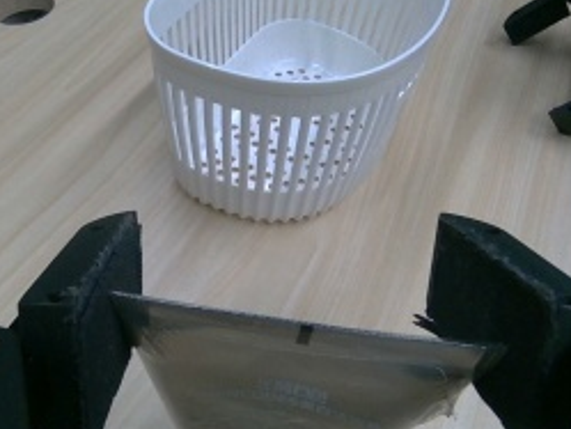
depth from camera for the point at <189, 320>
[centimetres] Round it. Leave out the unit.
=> 7
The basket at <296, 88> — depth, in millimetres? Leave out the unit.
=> 185
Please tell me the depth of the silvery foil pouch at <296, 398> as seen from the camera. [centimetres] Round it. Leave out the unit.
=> 8
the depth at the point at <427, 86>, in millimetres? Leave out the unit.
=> 352
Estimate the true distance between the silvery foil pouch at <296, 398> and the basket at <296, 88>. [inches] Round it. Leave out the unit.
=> 5
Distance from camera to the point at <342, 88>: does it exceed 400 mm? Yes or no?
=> No
